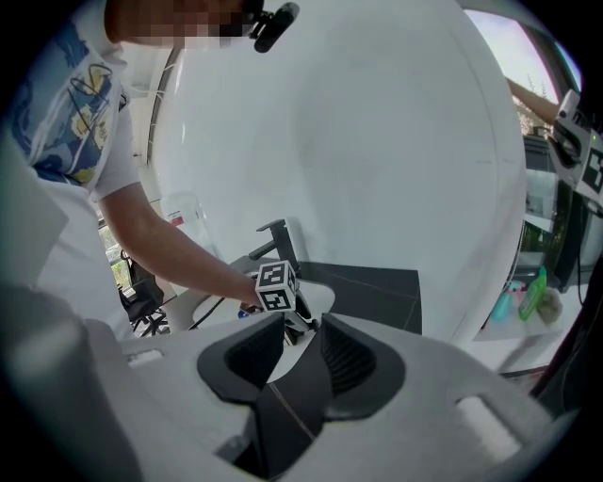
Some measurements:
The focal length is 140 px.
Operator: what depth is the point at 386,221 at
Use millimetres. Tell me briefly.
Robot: The distance between the lens and the point at 386,221 is 327 mm.
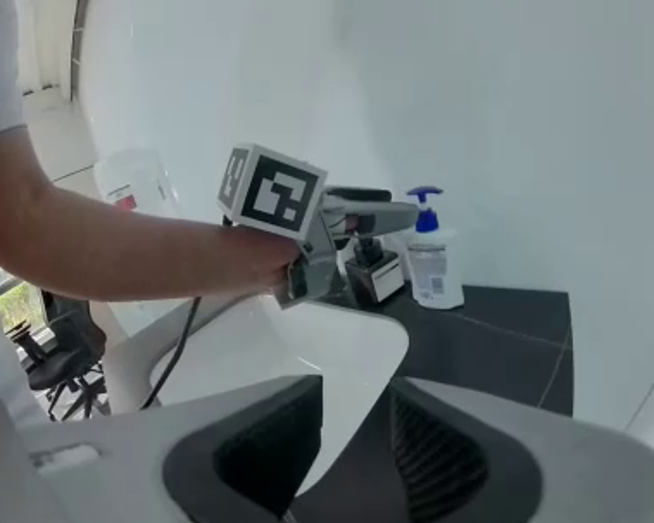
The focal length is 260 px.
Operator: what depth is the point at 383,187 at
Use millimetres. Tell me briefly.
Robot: The distance between the lens and the point at 383,187 is 401 mm.
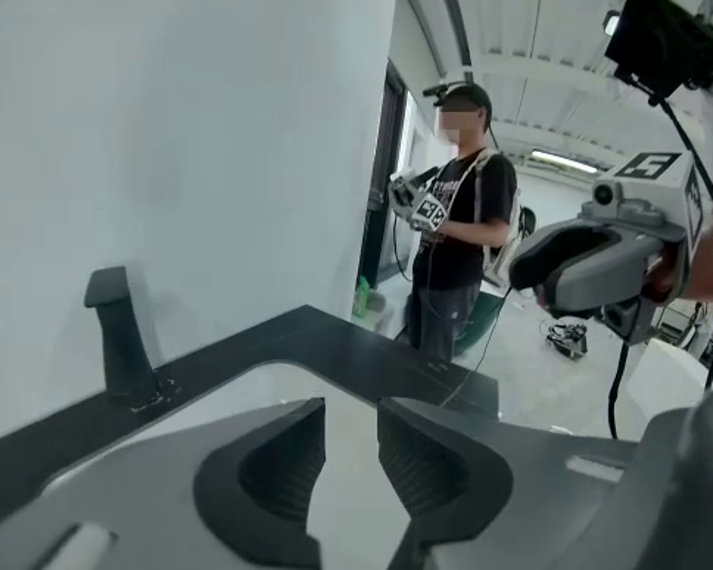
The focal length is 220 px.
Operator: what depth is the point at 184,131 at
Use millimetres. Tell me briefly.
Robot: The distance between the lens and the point at 184,131 is 231 mm.
